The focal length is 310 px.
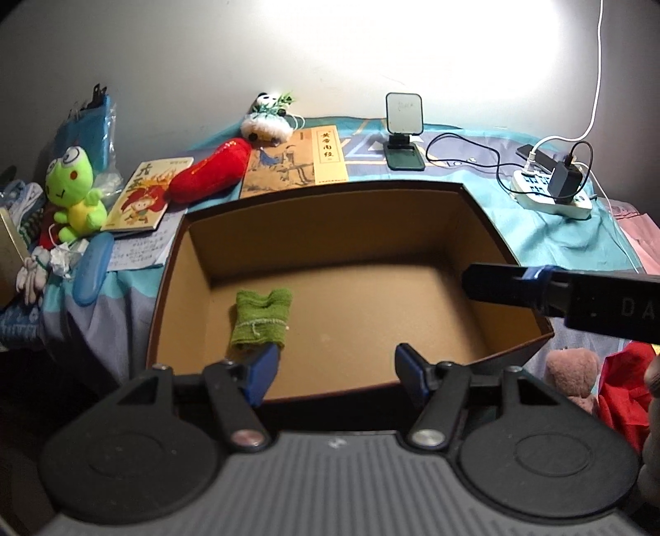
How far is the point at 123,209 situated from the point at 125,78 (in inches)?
12.41

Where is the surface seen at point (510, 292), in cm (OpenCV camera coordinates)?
(7.2, 0.8, 11.5)

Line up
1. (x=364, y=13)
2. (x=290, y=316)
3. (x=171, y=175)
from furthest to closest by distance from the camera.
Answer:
(x=171, y=175) → (x=364, y=13) → (x=290, y=316)

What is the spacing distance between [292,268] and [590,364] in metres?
0.37

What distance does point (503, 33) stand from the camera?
1.402 feet

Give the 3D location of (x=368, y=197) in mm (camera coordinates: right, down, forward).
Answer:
(32, -84, 332)

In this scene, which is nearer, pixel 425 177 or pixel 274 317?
pixel 274 317

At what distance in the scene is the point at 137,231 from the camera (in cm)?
45.8

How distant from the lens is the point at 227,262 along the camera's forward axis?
0.35m

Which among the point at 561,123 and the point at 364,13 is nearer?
the point at 364,13

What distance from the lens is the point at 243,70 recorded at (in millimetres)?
502

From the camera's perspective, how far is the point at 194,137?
0.60m

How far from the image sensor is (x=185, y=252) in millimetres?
290

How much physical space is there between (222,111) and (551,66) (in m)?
0.77

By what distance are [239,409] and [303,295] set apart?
0.29 m

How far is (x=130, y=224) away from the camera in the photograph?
451 millimetres

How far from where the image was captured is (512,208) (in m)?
0.44

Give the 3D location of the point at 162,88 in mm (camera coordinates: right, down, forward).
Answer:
(-385, -402, 492)

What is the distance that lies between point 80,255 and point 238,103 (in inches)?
17.38

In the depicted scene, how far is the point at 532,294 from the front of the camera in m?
0.10

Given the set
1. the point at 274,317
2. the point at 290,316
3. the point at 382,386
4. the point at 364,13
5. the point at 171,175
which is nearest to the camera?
the point at 382,386

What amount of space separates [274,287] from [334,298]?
7.4 centimetres

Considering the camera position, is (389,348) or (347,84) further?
(347,84)
